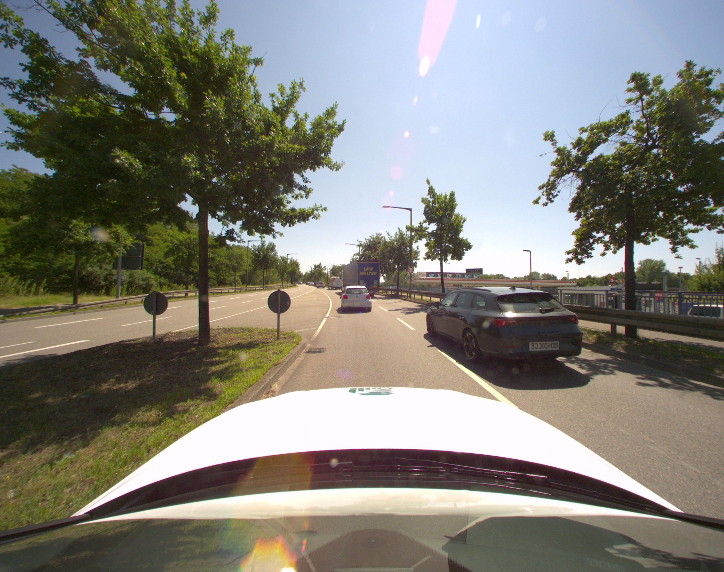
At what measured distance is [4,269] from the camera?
20521 mm

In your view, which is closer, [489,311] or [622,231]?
[489,311]

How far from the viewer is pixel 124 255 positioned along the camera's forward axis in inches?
836

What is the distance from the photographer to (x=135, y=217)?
6849mm

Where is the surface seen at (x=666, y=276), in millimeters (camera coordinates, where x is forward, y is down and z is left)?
(17410, -503, -19211)

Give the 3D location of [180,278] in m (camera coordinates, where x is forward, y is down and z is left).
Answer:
(37.94, -0.88, 26.10)

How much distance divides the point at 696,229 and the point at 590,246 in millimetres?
2238

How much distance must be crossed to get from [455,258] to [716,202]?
13.3 meters

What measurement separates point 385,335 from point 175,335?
5977mm

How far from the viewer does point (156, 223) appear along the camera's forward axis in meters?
7.15

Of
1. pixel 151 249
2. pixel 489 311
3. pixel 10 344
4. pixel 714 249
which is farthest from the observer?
pixel 151 249

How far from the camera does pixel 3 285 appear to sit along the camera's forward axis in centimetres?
1991

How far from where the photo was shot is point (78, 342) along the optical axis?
771 cm

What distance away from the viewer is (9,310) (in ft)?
51.9

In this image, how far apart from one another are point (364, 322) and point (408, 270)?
1541 centimetres

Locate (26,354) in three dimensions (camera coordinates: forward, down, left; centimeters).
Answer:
(638, 163, 801)

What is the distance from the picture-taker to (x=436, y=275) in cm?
5025

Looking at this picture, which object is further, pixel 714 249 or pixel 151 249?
pixel 151 249

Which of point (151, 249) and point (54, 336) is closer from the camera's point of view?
point (54, 336)

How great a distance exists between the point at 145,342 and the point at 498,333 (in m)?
7.98

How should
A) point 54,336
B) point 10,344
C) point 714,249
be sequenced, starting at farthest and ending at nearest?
point 714,249, point 54,336, point 10,344

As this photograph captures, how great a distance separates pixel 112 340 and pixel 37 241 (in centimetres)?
1315

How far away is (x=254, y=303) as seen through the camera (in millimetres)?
22726
